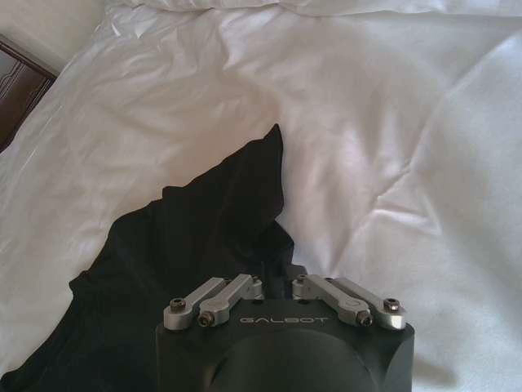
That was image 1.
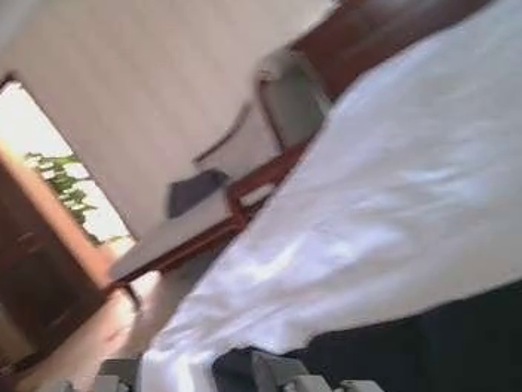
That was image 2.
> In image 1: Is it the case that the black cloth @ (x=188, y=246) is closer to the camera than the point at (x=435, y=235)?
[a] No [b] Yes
a
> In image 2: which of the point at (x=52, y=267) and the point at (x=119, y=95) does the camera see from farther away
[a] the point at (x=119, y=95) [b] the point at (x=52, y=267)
b
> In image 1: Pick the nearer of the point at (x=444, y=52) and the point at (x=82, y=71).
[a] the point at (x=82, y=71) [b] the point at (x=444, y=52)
b
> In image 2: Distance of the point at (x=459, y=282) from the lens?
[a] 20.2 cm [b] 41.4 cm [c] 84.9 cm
b
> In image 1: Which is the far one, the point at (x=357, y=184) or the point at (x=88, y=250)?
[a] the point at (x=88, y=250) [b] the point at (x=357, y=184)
a
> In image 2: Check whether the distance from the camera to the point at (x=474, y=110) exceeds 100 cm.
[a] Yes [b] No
b
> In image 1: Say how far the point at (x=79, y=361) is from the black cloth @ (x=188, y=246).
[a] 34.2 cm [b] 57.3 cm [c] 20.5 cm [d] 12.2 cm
c
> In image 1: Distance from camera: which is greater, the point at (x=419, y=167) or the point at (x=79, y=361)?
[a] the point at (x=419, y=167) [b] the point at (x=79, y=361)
b
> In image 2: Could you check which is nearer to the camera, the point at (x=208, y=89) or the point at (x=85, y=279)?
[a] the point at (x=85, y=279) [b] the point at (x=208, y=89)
b
